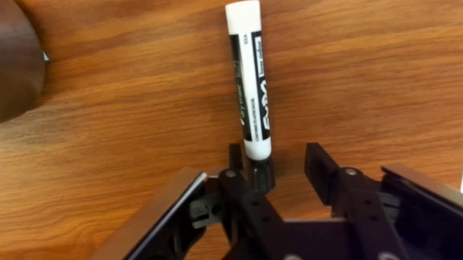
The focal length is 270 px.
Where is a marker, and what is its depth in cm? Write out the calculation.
Pixel: (251, 87)
Endpoints: (238, 98), (267, 96)
Span in the image = √((267 − 238)² + (98 − 96)²) = 29 px
Real span ≈ 1.9 cm
Distance = focal length × real span ÷ span in the image = 270 × 1.9 ÷ 29 = 17.7 cm
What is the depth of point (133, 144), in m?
0.190
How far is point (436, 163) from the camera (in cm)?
18.8
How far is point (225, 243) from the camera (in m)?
0.218
